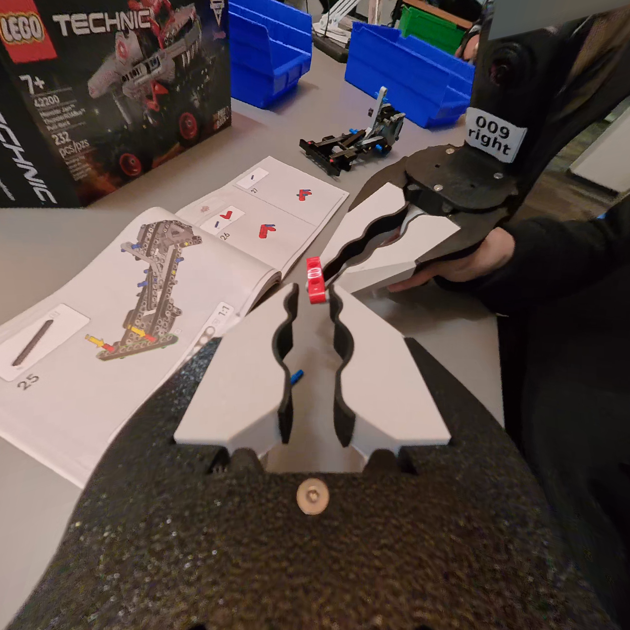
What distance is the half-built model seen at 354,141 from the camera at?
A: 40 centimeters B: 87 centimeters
A: 40 centimeters
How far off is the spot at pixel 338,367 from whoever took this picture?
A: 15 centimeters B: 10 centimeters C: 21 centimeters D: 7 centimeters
C: 21 centimeters
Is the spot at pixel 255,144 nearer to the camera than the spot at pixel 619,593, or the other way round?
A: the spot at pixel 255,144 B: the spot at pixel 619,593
B: the spot at pixel 619,593
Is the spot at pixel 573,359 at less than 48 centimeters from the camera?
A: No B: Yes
B: Yes
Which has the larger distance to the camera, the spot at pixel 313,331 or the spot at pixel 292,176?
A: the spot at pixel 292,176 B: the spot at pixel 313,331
A: the spot at pixel 292,176
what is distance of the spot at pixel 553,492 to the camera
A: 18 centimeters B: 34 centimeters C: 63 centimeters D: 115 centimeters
A: 18 centimeters
